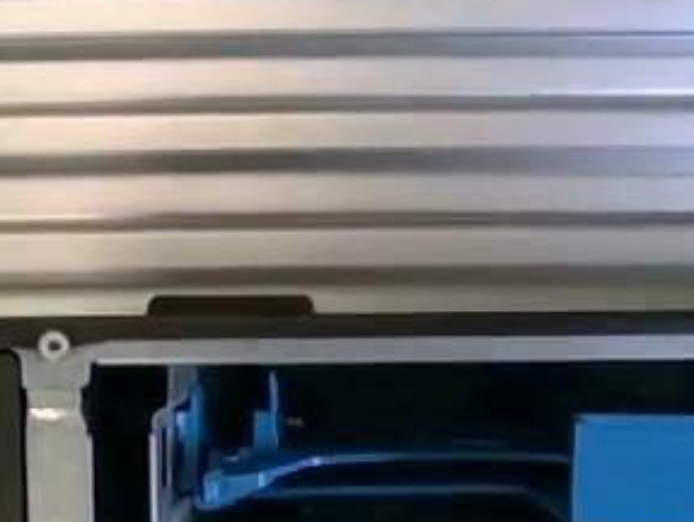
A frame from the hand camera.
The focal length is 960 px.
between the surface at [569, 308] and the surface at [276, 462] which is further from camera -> surface at [569, 308]
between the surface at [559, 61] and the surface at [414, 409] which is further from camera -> surface at [559, 61]
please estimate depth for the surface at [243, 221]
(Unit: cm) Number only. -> 33.4
